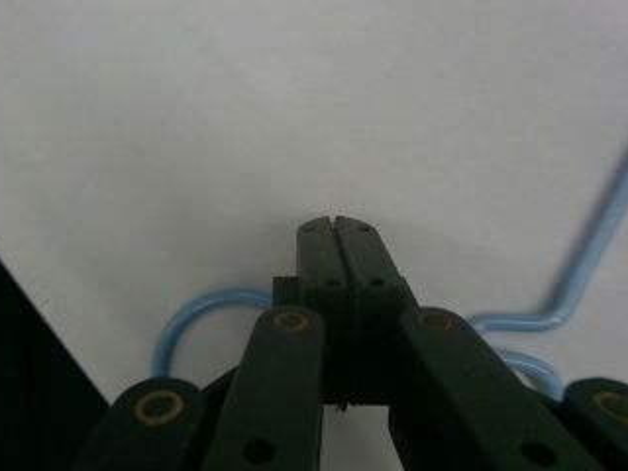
quick q: the point at 171,142 under 0.2 m from the cam? Answer: yes
Is the point at 399,424 more distant from the camera than 0.1 m? Answer: no
From where this photo was taken, how far away is the point at 173,309? Answer in m. Number only. Answer: 0.116
Check whether the distance from the camera to the point at 550,340 is below 0.26 m. Answer: yes
Calculate the distance from the point at 536,122 to the point at 173,309. Answer in m. Number only. Answer: 0.106
Camera distance of the point at 587,101? Answer in m. Number only. Answer: 0.107
If I'm looking through this camera, how far away is the point at 536,122? Answer in m. Number only. Answer: 0.108
